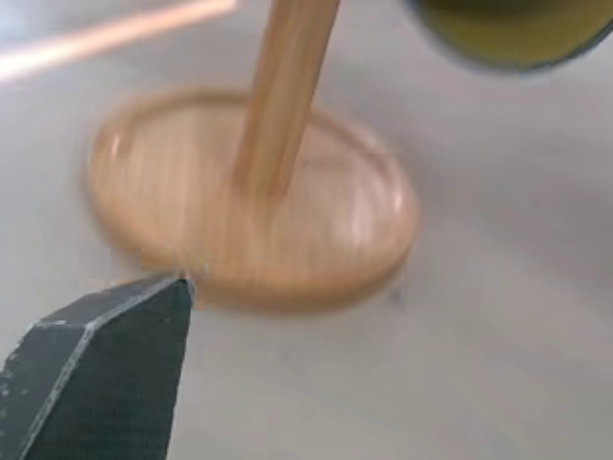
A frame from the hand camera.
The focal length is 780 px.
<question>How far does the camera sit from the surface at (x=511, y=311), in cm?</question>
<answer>Roughly 27.7 cm.</answer>
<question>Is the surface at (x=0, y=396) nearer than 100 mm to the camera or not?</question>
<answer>yes</answer>
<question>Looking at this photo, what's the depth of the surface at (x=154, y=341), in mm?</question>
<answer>Depth: 90 mm.</answer>
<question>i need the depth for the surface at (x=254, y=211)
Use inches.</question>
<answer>Approximately 10.6 in.</answer>
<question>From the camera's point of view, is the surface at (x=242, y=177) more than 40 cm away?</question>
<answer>no</answer>
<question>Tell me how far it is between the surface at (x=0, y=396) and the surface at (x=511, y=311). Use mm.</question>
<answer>It's about 232 mm.</answer>
